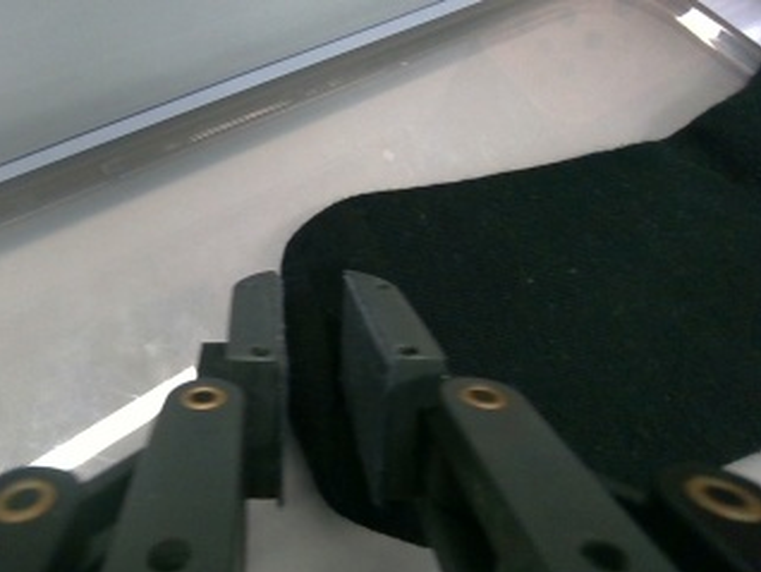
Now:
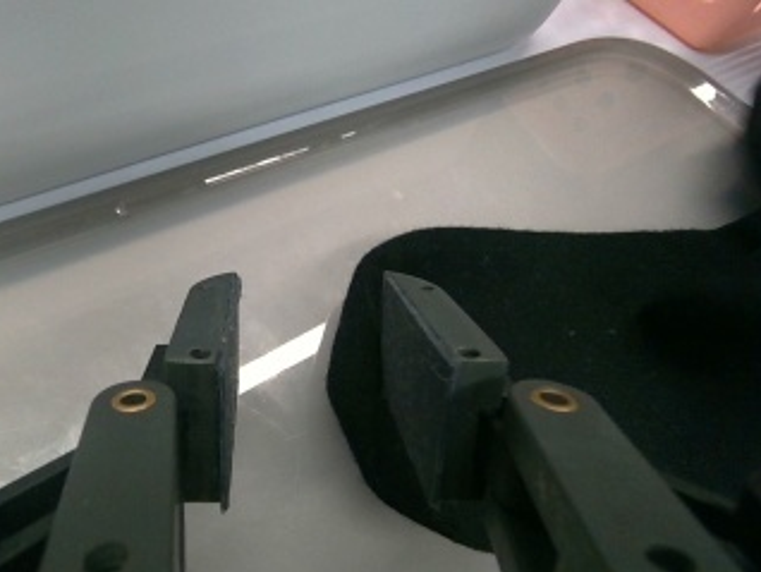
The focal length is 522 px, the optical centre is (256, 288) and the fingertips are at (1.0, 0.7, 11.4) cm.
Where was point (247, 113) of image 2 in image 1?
[233, 61]
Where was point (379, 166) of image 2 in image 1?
[359, 118]
